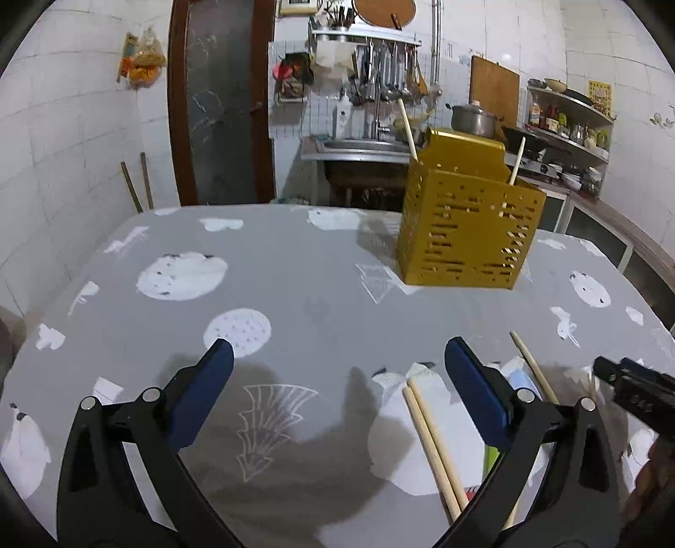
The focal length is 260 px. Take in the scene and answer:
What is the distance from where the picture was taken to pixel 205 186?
144.6cm

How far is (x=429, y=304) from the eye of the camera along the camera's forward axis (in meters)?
0.25

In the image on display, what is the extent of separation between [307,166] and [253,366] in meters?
1.43

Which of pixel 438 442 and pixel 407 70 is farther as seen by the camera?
pixel 407 70

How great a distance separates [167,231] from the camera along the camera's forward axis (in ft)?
1.15

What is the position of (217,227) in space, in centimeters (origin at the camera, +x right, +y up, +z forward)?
(-18.4, 6.3, 36.7)

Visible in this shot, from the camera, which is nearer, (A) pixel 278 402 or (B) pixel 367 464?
(B) pixel 367 464

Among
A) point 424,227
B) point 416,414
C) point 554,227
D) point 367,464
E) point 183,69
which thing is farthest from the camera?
point 554,227

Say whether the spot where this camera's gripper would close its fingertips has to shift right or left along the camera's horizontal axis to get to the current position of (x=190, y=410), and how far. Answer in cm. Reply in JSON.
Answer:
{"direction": "left", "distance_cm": 4.8}

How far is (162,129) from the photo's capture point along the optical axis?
1.16 meters

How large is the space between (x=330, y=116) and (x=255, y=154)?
1.585ft

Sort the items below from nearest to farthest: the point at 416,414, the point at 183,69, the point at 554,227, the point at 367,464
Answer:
the point at 367,464
the point at 416,414
the point at 183,69
the point at 554,227

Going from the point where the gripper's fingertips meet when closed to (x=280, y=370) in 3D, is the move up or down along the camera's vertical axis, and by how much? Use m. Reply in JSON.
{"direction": "down", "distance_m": 0.043}

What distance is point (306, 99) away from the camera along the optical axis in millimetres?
1211

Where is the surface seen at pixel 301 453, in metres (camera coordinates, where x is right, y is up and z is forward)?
(-0.023, -0.116, 0.132)

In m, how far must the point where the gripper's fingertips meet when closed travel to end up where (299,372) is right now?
0.08

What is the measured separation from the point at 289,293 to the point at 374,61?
1.42 meters

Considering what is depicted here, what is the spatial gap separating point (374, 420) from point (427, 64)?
1.69m

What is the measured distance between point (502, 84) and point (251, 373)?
2.00 metres

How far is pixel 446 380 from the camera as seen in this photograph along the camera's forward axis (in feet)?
0.59

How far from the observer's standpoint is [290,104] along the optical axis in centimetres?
122.0

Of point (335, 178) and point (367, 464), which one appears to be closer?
point (367, 464)

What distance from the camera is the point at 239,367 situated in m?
0.18

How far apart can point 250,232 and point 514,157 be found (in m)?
1.29

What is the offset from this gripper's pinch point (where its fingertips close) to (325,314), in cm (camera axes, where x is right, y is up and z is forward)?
(-1.1, -0.7, 10.7)

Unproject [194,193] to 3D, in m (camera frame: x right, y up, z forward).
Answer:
(-0.919, 0.486, 1.450)

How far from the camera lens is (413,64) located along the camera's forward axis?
42.65 inches
